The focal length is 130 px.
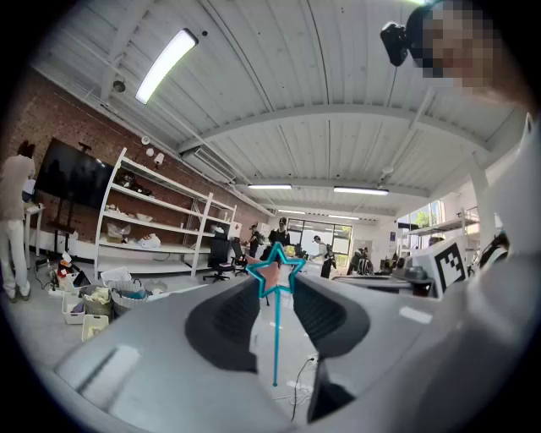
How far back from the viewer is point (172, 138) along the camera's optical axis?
6.951 ft

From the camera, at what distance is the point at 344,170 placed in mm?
2356

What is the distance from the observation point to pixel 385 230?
4.544 meters

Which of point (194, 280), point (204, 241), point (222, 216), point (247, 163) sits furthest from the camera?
point (222, 216)

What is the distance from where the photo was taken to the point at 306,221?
5237 millimetres

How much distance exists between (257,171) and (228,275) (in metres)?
2.860

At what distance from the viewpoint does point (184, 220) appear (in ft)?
9.195

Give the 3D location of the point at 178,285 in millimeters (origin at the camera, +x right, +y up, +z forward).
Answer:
(-1735, -1286, 1880)

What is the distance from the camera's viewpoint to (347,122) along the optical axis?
130.9 cm

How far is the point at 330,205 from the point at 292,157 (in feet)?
9.050

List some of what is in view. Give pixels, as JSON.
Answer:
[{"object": "star stick", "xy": [276, 338]}]

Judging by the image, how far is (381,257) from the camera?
442.1cm

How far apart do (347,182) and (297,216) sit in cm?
287.0

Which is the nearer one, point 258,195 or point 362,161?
point 362,161

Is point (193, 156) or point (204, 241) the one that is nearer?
point (193, 156)

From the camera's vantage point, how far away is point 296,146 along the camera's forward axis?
2.054 m

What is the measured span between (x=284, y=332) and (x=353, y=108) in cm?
293.1

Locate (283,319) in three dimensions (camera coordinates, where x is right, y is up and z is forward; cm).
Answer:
(17.8, -168.4, 174.7)
